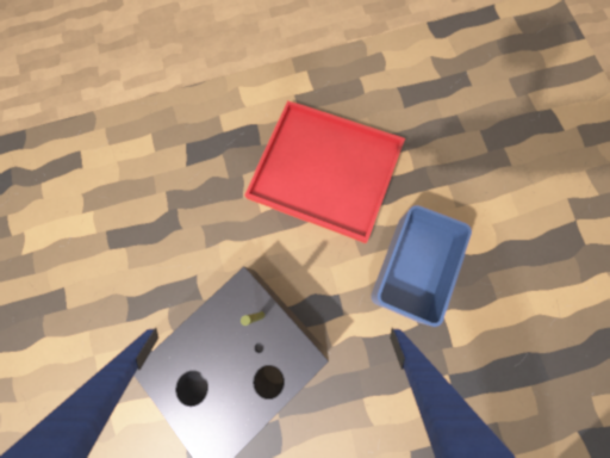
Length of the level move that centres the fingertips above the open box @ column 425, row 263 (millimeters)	141
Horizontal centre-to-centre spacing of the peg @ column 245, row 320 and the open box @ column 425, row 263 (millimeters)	188
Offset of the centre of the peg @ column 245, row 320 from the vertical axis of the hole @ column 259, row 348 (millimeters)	33
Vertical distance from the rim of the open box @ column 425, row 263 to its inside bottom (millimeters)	44
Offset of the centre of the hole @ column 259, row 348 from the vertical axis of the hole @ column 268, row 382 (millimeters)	34
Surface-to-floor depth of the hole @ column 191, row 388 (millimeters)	29
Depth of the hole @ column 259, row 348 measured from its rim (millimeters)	9
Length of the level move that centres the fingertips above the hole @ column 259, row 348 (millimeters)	62
